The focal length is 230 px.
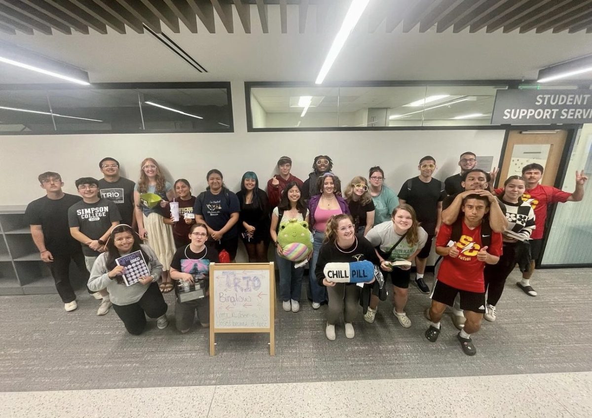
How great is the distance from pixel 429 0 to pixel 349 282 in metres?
2.03

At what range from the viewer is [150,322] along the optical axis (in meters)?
2.50

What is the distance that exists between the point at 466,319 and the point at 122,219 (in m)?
3.92

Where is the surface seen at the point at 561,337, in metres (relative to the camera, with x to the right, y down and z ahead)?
(2.65, 1.28, 2.26)

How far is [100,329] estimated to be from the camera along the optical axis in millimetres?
2414

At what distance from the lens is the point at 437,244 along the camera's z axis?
207cm

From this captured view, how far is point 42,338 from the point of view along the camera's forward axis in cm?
230

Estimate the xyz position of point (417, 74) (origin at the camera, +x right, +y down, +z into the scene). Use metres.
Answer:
(1.52, -1.68, 2.83)

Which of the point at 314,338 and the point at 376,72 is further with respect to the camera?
the point at 376,72

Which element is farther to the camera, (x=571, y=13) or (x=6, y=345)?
(x=6, y=345)

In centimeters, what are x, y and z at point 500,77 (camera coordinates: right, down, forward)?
(269, -173, 297)

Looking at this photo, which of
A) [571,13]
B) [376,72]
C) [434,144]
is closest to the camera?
[571,13]

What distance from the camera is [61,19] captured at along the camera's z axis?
1547 millimetres

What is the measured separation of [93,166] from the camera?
309cm

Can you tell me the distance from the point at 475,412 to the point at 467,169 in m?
2.53

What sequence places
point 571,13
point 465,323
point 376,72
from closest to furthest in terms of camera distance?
point 571,13, point 465,323, point 376,72

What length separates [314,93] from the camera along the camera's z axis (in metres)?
3.41

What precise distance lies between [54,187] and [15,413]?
204 centimetres

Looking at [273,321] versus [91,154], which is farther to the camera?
[91,154]

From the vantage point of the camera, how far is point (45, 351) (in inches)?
84.4

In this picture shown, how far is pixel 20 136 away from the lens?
295 cm

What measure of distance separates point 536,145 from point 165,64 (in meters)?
4.89

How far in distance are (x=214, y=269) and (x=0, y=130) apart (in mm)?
3631
